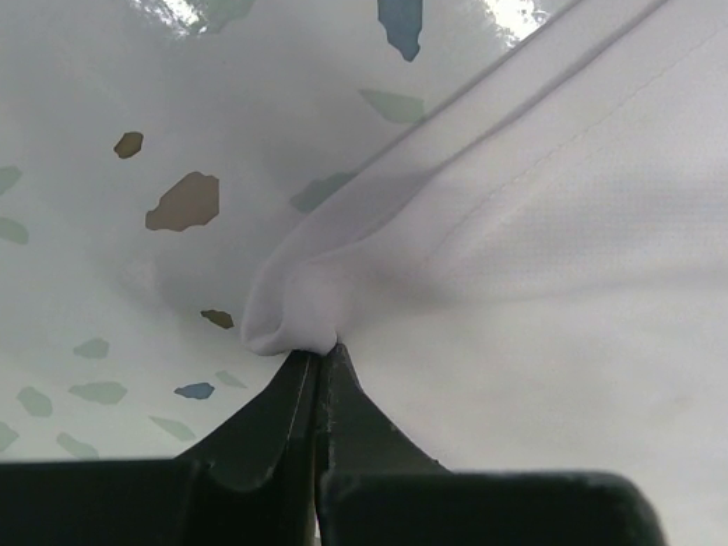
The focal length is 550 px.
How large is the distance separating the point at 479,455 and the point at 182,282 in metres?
0.109

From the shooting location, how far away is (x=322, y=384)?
0.110 m

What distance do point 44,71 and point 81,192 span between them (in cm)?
2.6

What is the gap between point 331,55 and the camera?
0.358 ft

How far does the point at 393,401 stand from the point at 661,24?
11.5cm

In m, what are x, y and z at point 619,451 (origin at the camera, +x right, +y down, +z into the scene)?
(0.084, 0.059, 0.180)

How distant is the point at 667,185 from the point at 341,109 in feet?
0.253

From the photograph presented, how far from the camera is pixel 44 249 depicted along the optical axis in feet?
0.421

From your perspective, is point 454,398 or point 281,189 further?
point 454,398

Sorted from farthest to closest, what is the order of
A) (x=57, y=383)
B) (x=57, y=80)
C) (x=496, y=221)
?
(x=57, y=383) > (x=496, y=221) > (x=57, y=80)

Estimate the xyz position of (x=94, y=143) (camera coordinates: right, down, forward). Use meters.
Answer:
(-0.059, -0.028, 0.116)

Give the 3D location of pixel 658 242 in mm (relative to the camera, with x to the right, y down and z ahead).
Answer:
(73, -8, 135)

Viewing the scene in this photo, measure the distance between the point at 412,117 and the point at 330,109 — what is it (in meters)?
0.018

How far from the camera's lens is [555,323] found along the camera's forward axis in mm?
149

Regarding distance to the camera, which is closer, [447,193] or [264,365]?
[447,193]

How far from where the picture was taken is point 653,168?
4.88 inches

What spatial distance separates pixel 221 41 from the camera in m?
0.106

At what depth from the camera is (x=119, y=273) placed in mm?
133

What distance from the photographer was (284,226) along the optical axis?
129mm

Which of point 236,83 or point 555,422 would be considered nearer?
point 236,83

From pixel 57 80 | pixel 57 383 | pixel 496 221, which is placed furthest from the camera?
pixel 57 383

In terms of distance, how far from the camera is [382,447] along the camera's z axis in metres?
0.079

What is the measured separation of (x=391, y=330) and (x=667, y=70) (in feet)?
0.286
